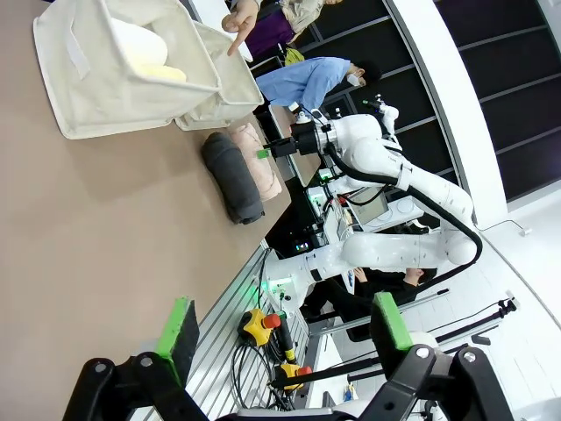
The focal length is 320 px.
### Along the viewing direction, how far away is the spot at x=200, y=378?
~23.8 in

### Along the viewing direction, how far away is the spot at x=438, y=146?
~151.7 in

### Along the viewing direction, how far away is the spot at x=330, y=199?
~93.1 in

### Along the viewing direction, how far away is the spot at x=336, y=262?
~40.2 in

### Along the viewing direction, how far away is the spot at x=425, y=29?
~127.8 in

